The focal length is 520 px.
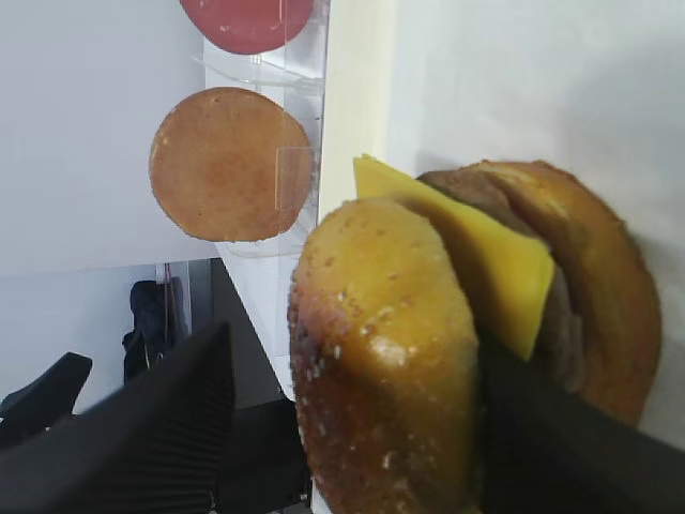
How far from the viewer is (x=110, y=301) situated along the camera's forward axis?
147.5cm

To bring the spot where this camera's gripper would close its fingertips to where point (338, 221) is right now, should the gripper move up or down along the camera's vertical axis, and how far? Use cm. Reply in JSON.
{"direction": "up", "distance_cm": 3.0}

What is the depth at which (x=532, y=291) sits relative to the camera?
104 millimetres

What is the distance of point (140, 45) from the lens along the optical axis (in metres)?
0.70

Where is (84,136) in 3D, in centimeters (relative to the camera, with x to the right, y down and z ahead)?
(-35.5, -14.2, 71.5)

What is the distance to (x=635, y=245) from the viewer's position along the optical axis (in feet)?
0.42

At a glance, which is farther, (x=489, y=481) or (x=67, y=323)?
(x=67, y=323)

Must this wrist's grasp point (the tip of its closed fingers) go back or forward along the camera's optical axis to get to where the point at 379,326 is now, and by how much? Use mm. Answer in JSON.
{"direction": "back", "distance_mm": 23}

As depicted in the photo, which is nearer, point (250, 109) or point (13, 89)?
point (250, 109)

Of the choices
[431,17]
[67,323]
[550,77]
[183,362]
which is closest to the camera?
[183,362]

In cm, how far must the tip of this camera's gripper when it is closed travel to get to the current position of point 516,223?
5.1

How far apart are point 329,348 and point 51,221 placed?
0.75m

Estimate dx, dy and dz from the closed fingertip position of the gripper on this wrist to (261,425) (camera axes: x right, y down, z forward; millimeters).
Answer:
(-77, 147, 366)

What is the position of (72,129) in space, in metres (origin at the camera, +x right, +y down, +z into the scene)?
(-0.366, -0.150, 0.707)

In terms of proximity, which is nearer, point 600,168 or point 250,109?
point 600,168

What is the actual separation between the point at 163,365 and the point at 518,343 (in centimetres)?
7.0

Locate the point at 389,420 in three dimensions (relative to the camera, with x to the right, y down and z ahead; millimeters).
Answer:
(8, 34, 100)

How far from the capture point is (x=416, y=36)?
0.691 feet

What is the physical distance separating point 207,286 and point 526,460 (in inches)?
35.93

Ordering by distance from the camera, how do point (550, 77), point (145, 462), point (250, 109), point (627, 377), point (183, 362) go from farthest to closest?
point (250, 109) > point (550, 77) > point (627, 377) > point (183, 362) > point (145, 462)

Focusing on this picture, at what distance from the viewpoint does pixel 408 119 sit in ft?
0.73

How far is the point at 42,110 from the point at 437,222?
2.335 feet

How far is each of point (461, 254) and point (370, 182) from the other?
5.2 centimetres

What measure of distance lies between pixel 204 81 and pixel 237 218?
0.50 meters

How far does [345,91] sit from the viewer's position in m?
0.25

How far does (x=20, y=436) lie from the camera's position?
0.41 meters

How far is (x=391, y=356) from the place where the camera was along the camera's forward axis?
98 millimetres
